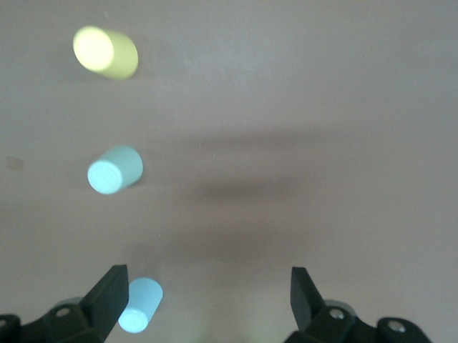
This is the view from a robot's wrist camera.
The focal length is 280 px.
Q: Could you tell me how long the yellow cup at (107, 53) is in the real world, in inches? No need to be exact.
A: About 4 in.
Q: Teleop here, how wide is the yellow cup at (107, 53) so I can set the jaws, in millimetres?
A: About 68 mm.
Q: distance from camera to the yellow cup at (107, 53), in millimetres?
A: About 391 mm.
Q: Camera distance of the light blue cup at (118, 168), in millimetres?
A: About 442 mm.
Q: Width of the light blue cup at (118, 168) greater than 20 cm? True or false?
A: False.
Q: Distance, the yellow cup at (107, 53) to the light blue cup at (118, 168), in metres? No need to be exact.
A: About 0.17 m.
